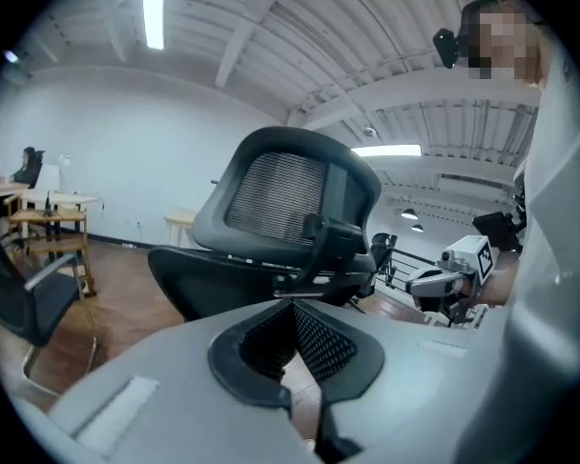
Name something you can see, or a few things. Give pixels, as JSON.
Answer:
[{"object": "mesh backrest", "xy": [287, 205]}]

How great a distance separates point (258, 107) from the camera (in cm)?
185.4

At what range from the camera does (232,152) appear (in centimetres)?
198.5

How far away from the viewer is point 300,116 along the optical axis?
217.3cm

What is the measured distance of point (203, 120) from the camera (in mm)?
1586
